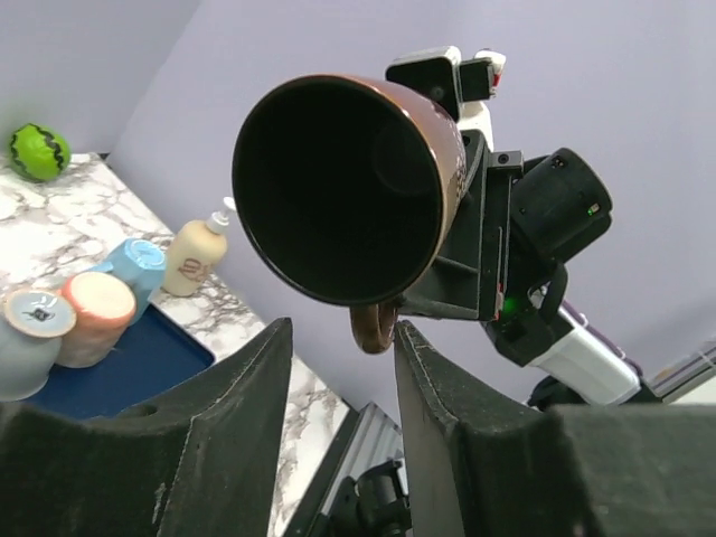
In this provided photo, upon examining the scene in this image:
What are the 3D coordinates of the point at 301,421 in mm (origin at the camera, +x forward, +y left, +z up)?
(734, 100, -247)

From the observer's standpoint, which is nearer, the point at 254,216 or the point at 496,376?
the point at 254,216

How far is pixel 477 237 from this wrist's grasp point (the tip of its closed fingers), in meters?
0.11

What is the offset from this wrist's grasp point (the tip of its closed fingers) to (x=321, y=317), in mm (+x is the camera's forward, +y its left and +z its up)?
(726, 72, -67)

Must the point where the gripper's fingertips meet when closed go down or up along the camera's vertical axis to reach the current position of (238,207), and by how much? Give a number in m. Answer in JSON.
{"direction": "up", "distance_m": 0.039}

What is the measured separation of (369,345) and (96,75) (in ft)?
2.62

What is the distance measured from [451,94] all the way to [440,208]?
17.1 cm

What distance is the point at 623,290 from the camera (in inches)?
28.42

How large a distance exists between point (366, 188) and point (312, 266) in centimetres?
5.6

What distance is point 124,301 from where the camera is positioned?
20.94 inches

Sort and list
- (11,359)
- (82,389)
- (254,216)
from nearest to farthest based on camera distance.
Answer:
1. (254,216)
2. (11,359)
3. (82,389)

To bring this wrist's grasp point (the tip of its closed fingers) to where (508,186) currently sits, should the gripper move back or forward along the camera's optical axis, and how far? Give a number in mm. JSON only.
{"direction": "forward", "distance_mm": 93}

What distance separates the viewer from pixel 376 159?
192 millimetres

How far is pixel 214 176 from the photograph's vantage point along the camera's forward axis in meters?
0.86

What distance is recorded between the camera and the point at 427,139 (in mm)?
109

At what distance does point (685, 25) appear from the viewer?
609 mm

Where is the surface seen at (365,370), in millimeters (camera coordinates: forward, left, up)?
(887, -9, -196)

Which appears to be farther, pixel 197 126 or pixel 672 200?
pixel 197 126

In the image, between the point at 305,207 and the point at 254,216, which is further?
the point at 305,207

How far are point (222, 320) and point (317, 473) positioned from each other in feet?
1.00

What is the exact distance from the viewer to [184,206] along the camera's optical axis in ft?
2.92

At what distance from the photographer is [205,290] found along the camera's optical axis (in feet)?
2.62

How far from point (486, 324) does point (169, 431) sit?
325 mm

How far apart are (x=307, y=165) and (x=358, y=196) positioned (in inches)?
1.24

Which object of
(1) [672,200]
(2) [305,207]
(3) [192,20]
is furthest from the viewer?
(3) [192,20]

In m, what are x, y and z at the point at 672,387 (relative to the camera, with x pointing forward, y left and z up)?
(0.700, -0.504, -0.184)

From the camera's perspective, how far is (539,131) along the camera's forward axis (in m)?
0.69
